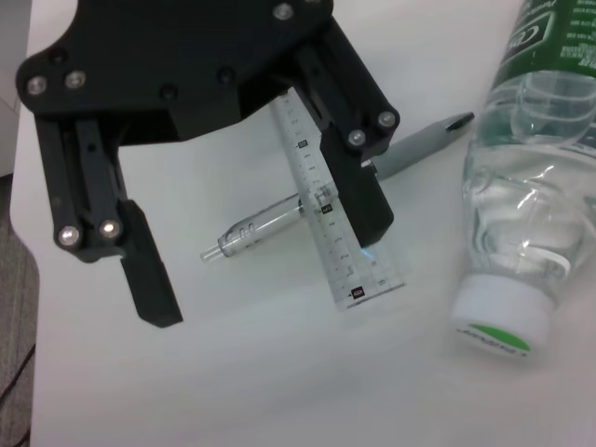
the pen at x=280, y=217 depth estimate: 27.4cm
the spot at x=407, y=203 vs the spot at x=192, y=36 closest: the spot at x=192, y=36
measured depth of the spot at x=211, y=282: 27.5cm
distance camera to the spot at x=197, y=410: 24.3cm
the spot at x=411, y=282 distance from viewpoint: 24.5cm
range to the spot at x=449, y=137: 27.3cm
